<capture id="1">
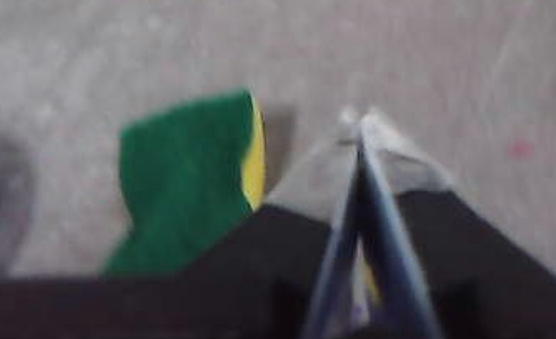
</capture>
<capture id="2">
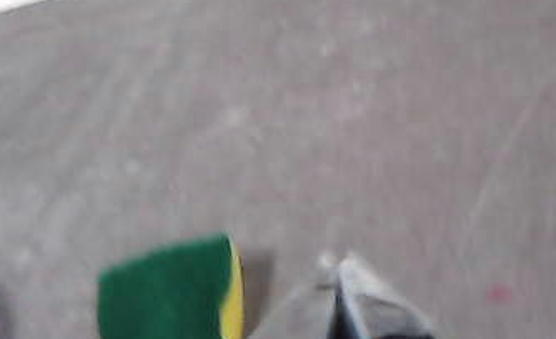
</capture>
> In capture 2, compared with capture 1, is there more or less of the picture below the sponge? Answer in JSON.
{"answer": "less"}
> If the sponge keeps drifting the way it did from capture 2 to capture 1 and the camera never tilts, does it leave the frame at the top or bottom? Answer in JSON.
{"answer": "top"}
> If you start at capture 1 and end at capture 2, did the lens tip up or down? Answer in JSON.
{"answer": "up"}
